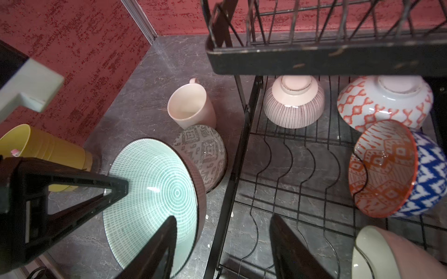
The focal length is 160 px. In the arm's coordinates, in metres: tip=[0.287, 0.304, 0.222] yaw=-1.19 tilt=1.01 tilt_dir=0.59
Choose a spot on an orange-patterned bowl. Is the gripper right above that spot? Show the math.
Orange-patterned bowl: pixel (384, 101)
Spot straight below the gripper: (257, 226)
Gap right in the image ≈ 0.205 m
Gap up in the image ≈ 0.147 m
Image right, in the arm's axes = (cos(yaw), sin(yaw)) = (cos(-1.19), sin(-1.19)) = (0.372, -0.928)
Image up, in the arm's axes = (-sin(yaw), cos(yaw)) = (0.928, 0.372)
Move = gap right · image right + gap up · image up = 0.205 · (0.372, -0.928) + 0.147 · (0.928, 0.372) = (0.213, -0.136) m
Goal = tip + move = (0.287, 0.304) + (0.213, -0.136) = (0.500, 0.168) m
Length of the move = √(0.213² + (-0.136)²) = 0.253 m
Lined up (within 0.02 m)? 0.253 ≥ 0.02, so no
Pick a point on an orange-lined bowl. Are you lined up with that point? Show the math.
Orange-lined bowl: pixel (384, 168)
Spot straight below the gripper: (257, 226)
Gap right in the image ≈ 0.195 m
Gap up in the image ≈ 0.068 m
Image right, in the arm's axes = (cos(yaw), sin(yaw)) = (cos(-1.19), sin(-1.19)) = (0.372, -0.928)
Image up, in the arm's axes = (-sin(yaw), cos(yaw)) = (0.928, 0.372)
Move = gap right · image right + gap up · image up = 0.195 · (0.372, -0.928) + 0.068 · (0.928, 0.372) = (0.136, -0.156) m
Goal = tip + move = (0.287, 0.304) + (0.136, -0.156) = (0.423, 0.148) m
Length of the move = √(0.136² + (-0.156)²) = 0.207 m
Lined up (within 0.02 m)? 0.207 ≥ 0.02, so no
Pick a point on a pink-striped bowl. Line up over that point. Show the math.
Pink-striped bowl: pixel (293, 108)
Spot straight below the gripper: (257, 226)
Gap right in the image ≈ 0.088 m
Gap up in the image ≈ 0.167 m
Image right, in the arm's axes = (cos(yaw), sin(yaw)) = (cos(-1.19), sin(-1.19)) = (0.372, -0.928)
Image up, in the arm's axes = (-sin(yaw), cos(yaw)) = (0.928, 0.372)
Move = gap right · image right + gap up · image up = 0.088 · (0.372, -0.928) + 0.167 · (0.928, 0.372) = (0.188, -0.020) m
Goal = tip + move = (0.287, 0.304) + (0.188, -0.020) = (0.475, 0.284) m
Length of the move = √(0.188² + (-0.020)²) = 0.189 m
Lined up before the move (within 0.02 m)? 0.189 ≥ 0.02, so no
